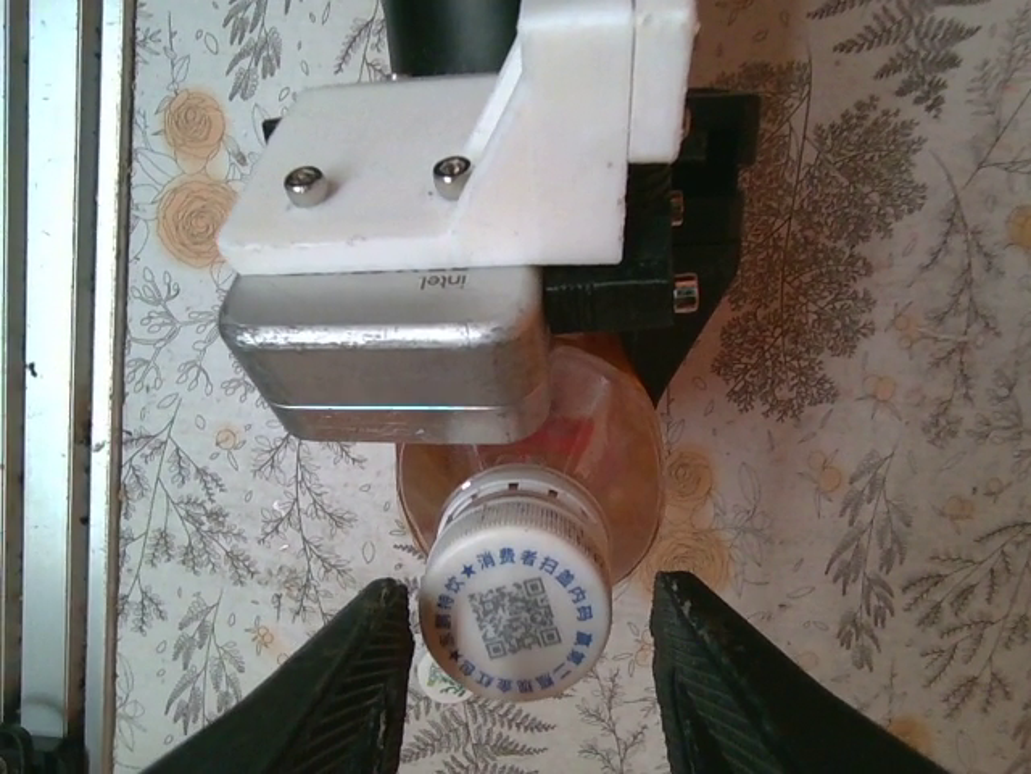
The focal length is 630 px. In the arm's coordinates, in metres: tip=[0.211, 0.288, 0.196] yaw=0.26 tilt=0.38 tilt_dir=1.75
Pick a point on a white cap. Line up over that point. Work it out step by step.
White cap: pixel (517, 587)
Where the gripper would land: (531, 603)
Gap right in the image ≈ -0.003 m
Gap up in the image ≈ 0.005 m
Image right, in the arm's axes = (cos(yaw), sin(yaw)) = (cos(0.26), sin(0.26)) = (0.966, 0.257)
Image up, in the arm's axes = (-sin(yaw), cos(yaw)) = (-0.257, 0.966)
Move = gap right × image right + gap up × image up = -0.003 × (0.966, 0.257) + 0.005 × (-0.257, 0.966) = (-0.004, 0.004) m
New position = tip + move = (0.211, 0.288) + (-0.004, 0.004) = (0.207, 0.292) m
Distance to move = √((-0.004)² + 0.004²) = 0.006 m
Lined up before the move (within 0.02 m)? 0.006 < 0.02, so yes
